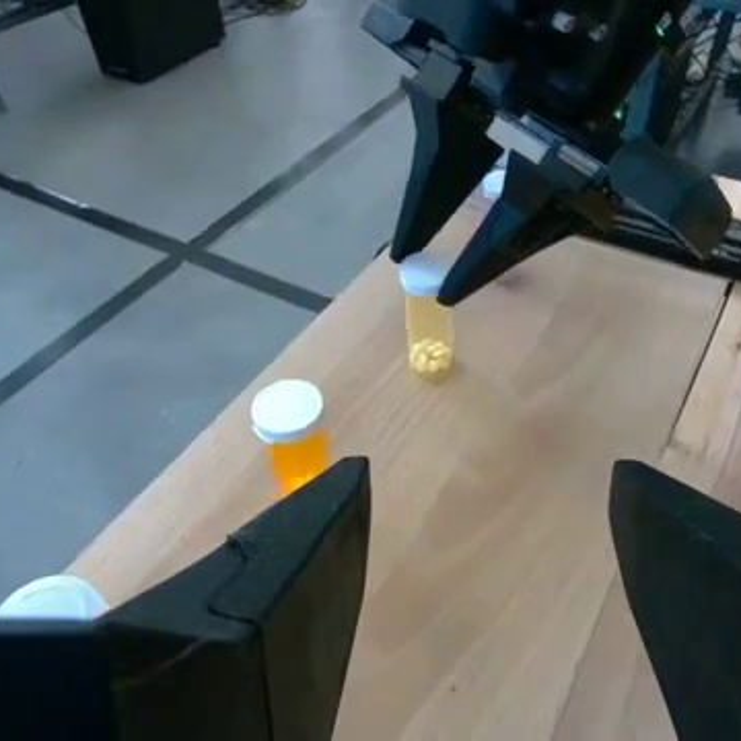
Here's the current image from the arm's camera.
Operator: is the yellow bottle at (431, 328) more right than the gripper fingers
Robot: No
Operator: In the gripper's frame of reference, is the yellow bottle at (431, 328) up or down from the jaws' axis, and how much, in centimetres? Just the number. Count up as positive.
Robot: -3.4
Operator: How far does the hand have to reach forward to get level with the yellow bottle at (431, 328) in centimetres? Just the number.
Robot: 21.7
